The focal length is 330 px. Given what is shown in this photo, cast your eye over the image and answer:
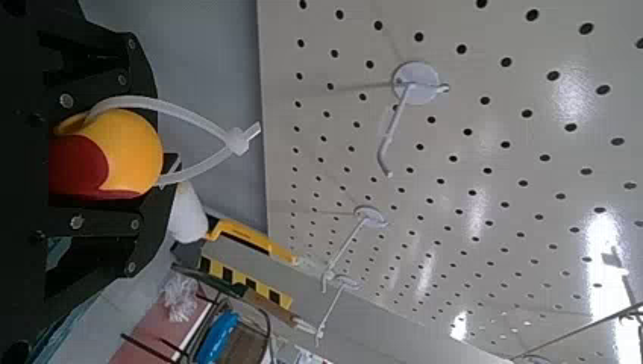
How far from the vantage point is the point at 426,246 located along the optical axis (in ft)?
1.215

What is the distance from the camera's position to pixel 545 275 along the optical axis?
0.327 m

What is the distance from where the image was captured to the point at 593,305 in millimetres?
331

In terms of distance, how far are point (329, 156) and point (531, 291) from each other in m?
0.263

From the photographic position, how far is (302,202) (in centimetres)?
40.9

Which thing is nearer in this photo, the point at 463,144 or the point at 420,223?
the point at 463,144

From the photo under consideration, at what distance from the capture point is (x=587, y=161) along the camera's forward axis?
23.2cm

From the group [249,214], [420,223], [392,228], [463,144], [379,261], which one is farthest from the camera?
[249,214]

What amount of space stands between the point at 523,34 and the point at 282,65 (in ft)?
0.583

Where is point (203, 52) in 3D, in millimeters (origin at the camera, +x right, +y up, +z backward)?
(-126, 141, -346)

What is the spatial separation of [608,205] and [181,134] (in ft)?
1.594

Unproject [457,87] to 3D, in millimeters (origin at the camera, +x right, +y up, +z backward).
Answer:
(95, 70, -233)

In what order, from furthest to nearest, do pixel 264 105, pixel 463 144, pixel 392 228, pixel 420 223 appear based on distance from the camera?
pixel 392 228 > pixel 420 223 > pixel 264 105 > pixel 463 144

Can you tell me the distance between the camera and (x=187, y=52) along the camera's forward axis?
35.6cm

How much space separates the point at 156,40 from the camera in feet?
1.186

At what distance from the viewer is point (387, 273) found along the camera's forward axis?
0.445 meters

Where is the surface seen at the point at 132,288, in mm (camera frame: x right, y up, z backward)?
(-1249, -676, -2140)

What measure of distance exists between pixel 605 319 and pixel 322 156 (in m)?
0.338

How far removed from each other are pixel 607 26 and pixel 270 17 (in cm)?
21.5

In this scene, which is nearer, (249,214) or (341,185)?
(341,185)

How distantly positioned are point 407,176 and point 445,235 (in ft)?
0.283

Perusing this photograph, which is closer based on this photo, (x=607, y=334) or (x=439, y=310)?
(x=607, y=334)

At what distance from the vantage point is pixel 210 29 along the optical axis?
1.058 ft
